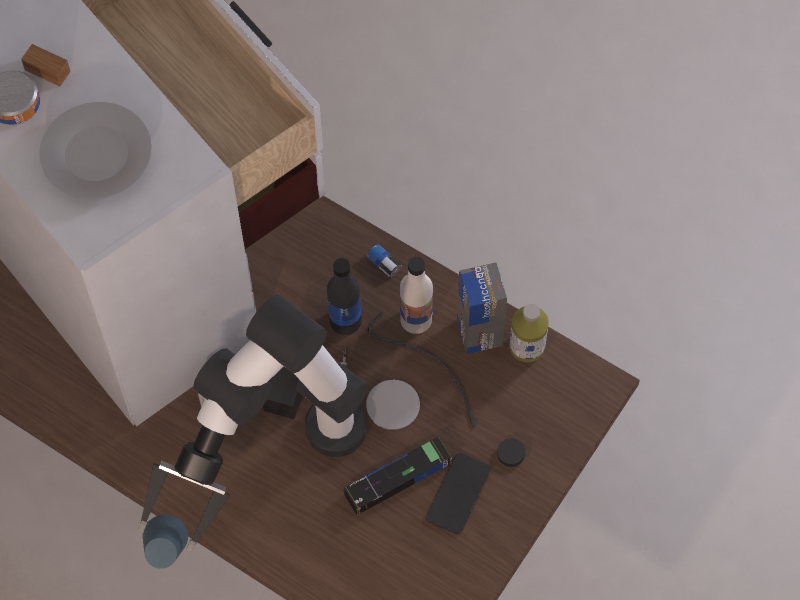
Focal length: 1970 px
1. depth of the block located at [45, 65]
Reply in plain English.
About 3.16 metres.
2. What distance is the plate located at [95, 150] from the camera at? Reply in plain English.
The depth is 3.12 metres.
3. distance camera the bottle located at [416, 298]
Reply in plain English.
3.56 metres or so.
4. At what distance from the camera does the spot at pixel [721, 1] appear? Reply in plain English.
I'd say 4.95 metres.
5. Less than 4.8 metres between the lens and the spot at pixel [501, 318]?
Yep
